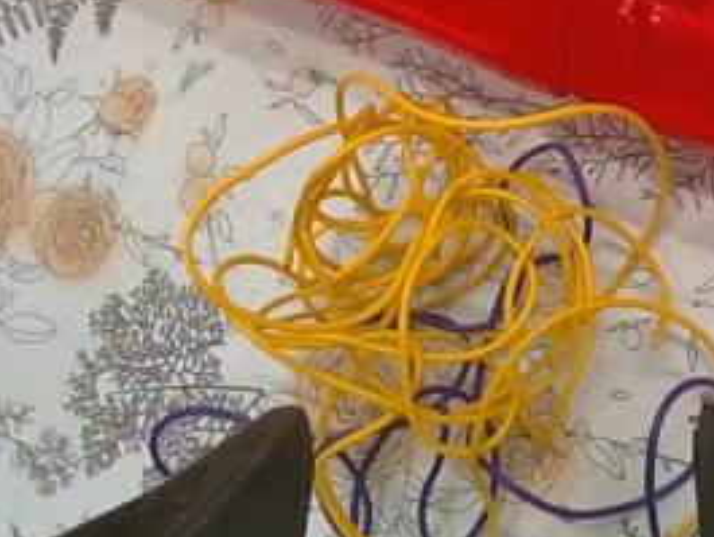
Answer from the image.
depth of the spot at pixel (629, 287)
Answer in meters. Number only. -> 0.240
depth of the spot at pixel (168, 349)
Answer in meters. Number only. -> 0.296
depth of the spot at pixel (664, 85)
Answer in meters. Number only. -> 0.206
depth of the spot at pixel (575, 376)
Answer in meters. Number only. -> 0.240
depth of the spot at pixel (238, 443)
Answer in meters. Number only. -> 0.131
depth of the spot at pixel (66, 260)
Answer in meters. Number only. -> 0.319
